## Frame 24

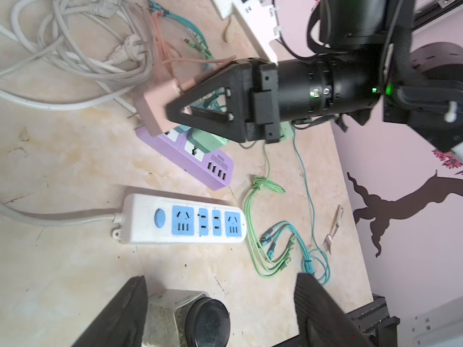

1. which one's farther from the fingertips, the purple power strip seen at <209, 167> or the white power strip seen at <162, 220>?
the purple power strip
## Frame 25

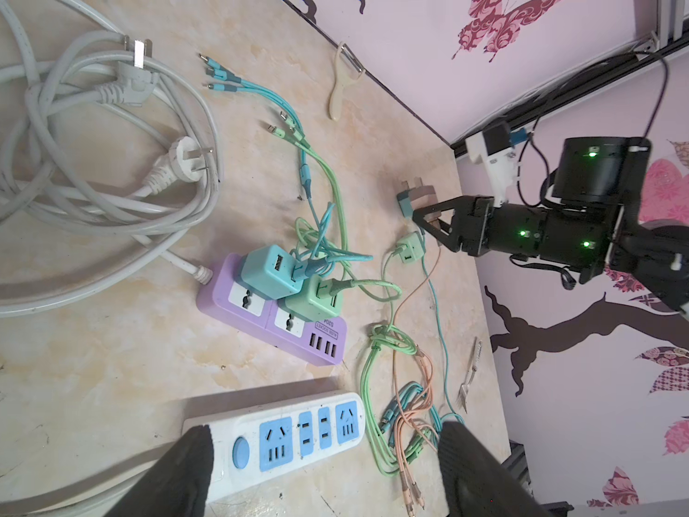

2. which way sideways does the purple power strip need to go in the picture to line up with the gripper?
right
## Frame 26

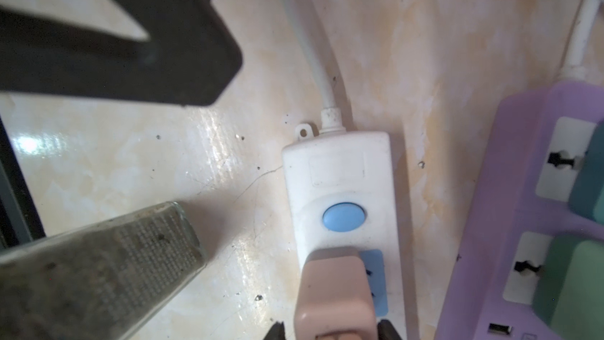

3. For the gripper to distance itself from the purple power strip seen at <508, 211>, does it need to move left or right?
left
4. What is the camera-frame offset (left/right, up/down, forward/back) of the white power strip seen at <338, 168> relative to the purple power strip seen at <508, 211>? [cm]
left by 8.1 centimetres, up by 1.9 centimetres and back by 0.5 centimetres
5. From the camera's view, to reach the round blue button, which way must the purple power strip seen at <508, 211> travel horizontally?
left
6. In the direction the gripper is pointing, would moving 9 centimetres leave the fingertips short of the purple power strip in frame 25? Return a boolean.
true
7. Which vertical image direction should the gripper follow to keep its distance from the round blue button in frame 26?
down
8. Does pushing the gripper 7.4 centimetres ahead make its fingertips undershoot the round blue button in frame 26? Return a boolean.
false
